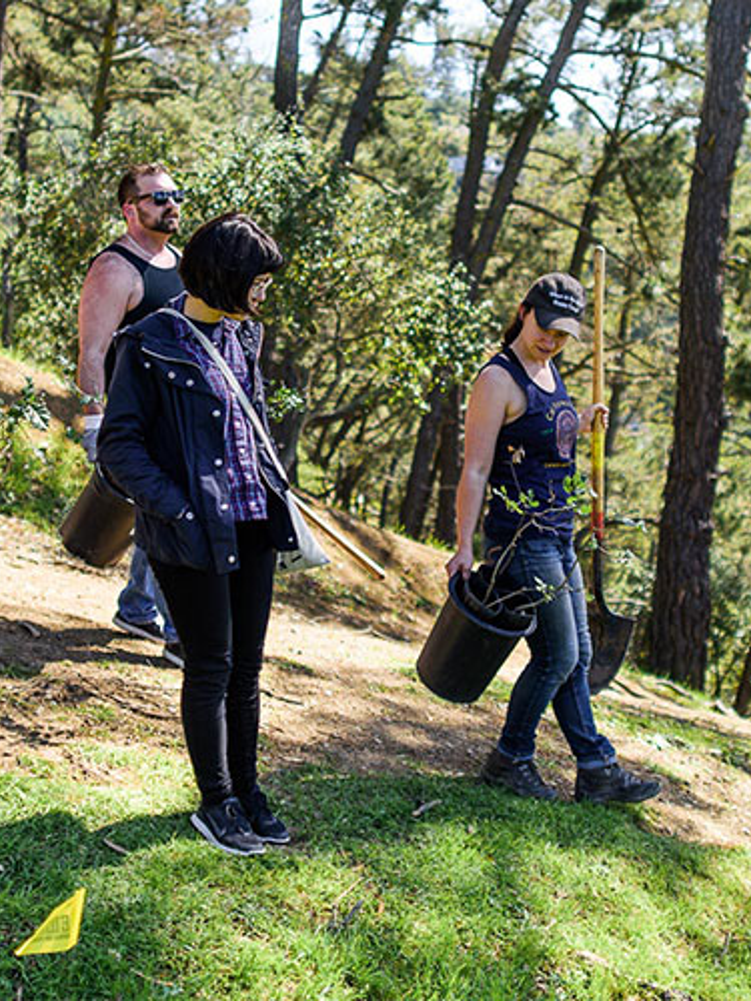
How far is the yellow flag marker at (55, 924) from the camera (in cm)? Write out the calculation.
Edges: (83, 887), (18, 957)
Physical size across the view ≈ 22.5 cm
Apparent size = sqrt((83 - 18)^2 + (957 - 887)^2) = 96 px
Focal length ≈ 1290 px
Depth = focal length * physical size / apparent size = 1290 * 22.5 / 96 = 302.3 cm
